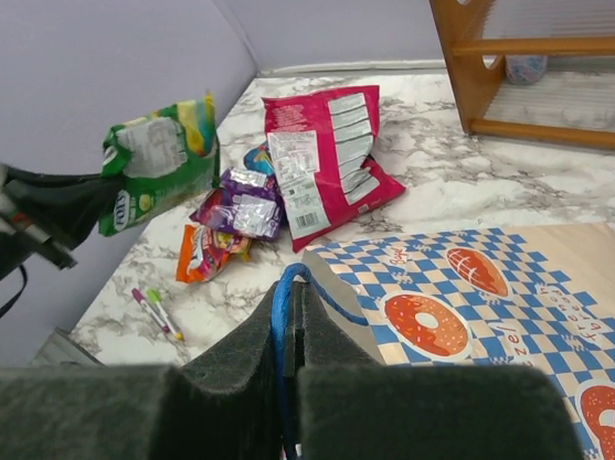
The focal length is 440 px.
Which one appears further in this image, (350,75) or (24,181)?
(350,75)

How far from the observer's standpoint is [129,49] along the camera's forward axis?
84.7 centimetres

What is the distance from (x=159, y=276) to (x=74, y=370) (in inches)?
32.13

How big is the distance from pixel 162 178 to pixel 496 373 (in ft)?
1.565

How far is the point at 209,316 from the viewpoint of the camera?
2.276ft

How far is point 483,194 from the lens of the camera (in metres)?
0.590

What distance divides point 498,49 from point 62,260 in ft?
1.713

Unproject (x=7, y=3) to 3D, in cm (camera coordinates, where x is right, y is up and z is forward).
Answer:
(-47.6, 35.9, 68.9)

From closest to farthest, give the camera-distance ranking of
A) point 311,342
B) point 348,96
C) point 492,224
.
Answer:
point 311,342, point 492,224, point 348,96

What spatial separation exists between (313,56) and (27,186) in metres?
0.737

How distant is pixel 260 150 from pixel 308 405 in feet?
2.536

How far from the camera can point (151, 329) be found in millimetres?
737

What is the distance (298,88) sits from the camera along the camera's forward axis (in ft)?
3.113

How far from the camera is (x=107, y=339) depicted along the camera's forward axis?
77.5 cm

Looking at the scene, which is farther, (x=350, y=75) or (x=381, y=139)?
(x=350, y=75)

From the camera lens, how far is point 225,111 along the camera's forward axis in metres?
1.044

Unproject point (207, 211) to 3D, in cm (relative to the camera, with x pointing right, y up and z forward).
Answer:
(-16.6, 3.1, 72.2)

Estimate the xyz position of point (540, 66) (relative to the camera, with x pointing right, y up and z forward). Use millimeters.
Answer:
(349, 245, 645)

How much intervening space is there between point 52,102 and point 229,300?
0.474 meters

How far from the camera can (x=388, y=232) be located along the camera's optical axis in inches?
24.77

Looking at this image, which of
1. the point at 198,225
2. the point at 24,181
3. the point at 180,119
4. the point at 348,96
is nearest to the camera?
the point at 24,181

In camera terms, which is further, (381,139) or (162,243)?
(162,243)

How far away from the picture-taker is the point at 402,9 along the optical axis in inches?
29.44
